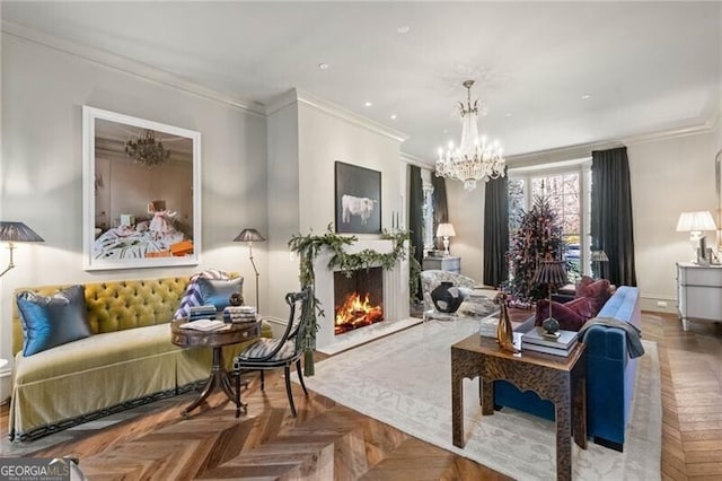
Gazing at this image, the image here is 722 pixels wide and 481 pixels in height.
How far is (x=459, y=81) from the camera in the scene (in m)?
4.00

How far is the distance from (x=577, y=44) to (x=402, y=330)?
398cm

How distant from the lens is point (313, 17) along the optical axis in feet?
9.43

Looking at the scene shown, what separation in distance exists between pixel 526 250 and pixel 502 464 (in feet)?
7.70

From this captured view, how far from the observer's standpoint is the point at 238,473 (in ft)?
6.81

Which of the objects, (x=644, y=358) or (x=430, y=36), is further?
(x=644, y=358)

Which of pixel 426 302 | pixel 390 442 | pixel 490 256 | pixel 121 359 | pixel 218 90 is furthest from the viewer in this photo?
pixel 490 256

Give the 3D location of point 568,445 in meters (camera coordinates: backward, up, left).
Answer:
(-1.90, -1.13, -1.15)

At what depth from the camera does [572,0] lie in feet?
8.77

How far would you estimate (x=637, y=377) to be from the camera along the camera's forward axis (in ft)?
11.0

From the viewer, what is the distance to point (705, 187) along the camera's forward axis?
18.6 feet

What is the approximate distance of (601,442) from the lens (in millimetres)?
2271

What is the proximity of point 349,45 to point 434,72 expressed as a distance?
106 centimetres

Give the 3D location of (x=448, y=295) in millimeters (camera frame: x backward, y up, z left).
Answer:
(-5680, -904, -1445)

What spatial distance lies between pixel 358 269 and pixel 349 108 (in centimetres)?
230

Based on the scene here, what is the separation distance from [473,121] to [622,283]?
4.55 meters

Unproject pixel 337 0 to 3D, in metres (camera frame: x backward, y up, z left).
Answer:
(-2.66, 1.86, 0.18)

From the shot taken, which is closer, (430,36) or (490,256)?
(430,36)

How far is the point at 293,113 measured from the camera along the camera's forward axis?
4.42 metres

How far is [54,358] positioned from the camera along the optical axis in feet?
8.38

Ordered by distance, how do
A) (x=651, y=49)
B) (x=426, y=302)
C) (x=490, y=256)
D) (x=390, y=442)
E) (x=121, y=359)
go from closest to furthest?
(x=390, y=442), (x=121, y=359), (x=651, y=49), (x=426, y=302), (x=490, y=256)

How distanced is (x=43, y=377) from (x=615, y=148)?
8462mm

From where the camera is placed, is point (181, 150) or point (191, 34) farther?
point (181, 150)
